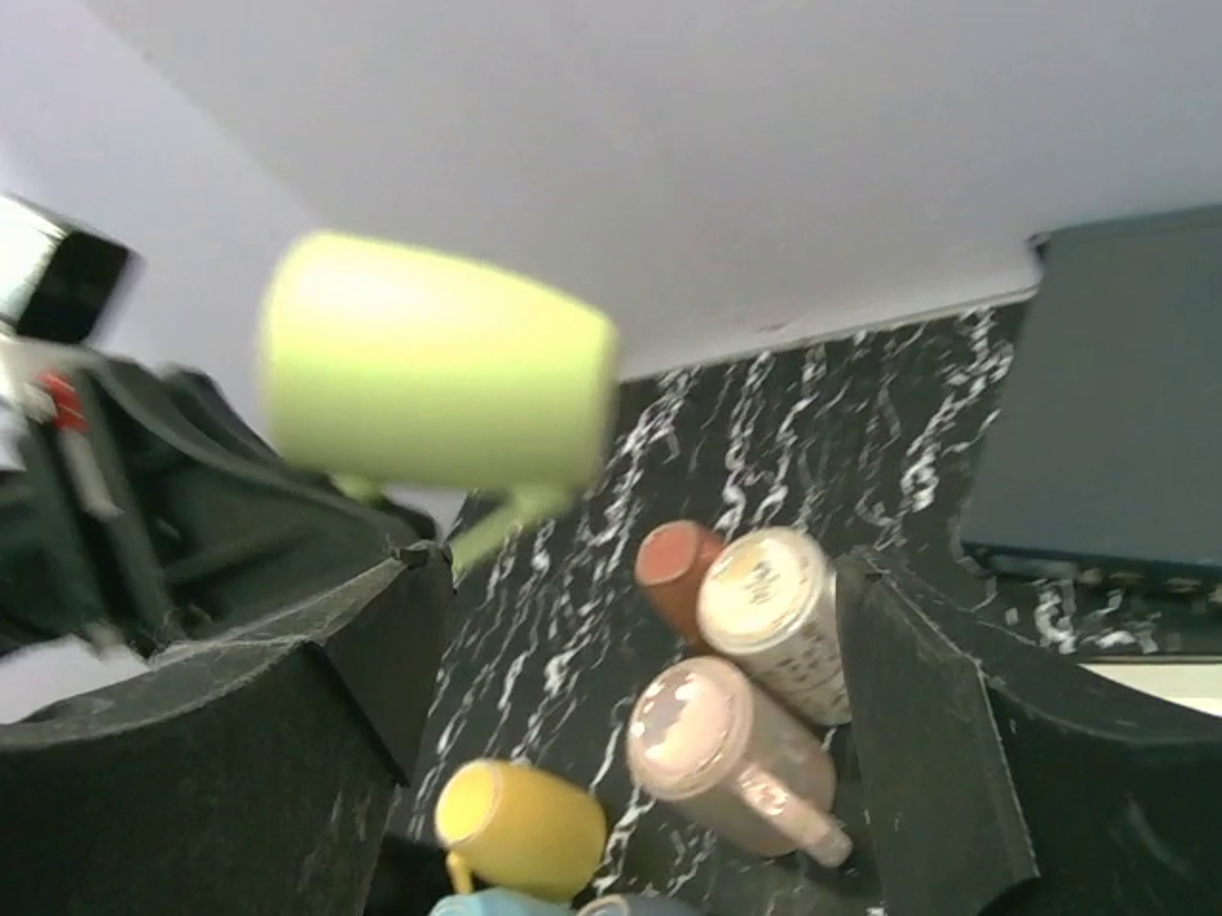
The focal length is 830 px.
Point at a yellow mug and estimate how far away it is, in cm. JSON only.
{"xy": [521, 825], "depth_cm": 53.7}
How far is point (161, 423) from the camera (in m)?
0.266
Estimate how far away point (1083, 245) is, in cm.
62.0
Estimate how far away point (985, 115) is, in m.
0.602
